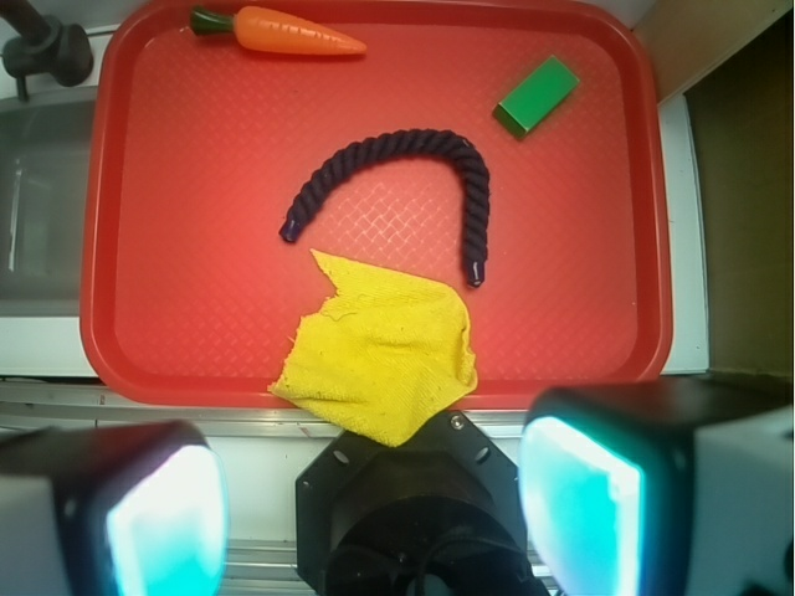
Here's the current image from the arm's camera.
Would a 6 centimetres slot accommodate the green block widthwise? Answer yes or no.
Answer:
Yes
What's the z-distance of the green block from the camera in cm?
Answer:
28.7
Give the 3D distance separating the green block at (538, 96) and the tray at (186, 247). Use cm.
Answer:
27.3
